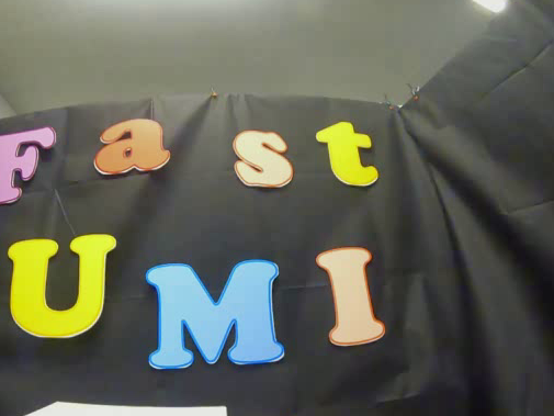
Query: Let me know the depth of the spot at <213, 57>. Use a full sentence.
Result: The spot at <213, 57> appears at a camera distance of 2212 millimetres.
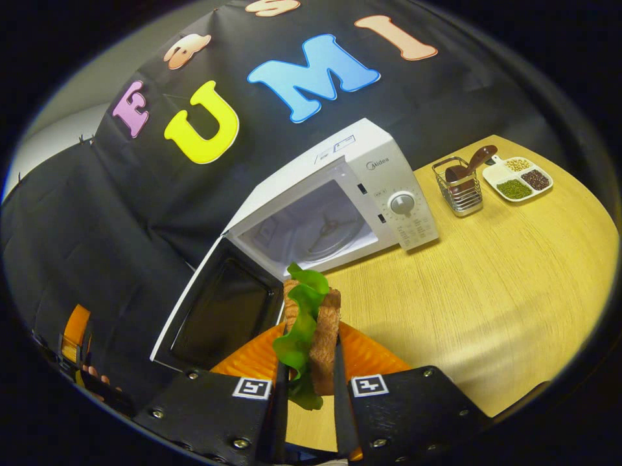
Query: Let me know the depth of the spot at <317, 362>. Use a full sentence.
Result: The spot at <317, 362> appears at a camera distance of 88 millimetres.
